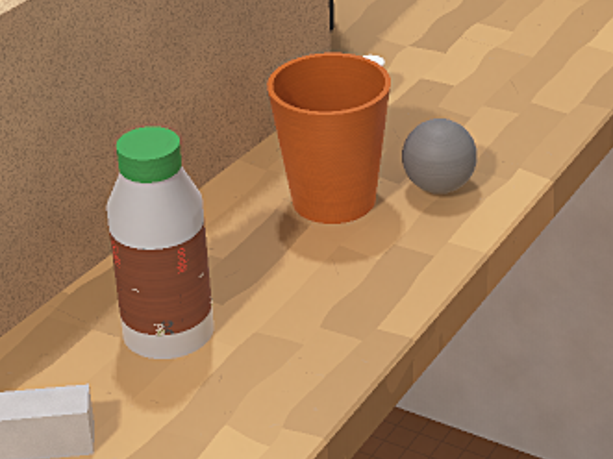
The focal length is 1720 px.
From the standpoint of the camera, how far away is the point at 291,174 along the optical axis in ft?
3.130

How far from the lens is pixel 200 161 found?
0.992m

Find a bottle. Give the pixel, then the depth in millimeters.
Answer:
(160, 248), 834 millimeters

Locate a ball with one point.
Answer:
[439, 156]

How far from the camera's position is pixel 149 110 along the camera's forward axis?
0.936 meters

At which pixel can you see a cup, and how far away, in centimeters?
(330, 141), 92.3 centimeters

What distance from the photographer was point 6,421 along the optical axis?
2.630 ft
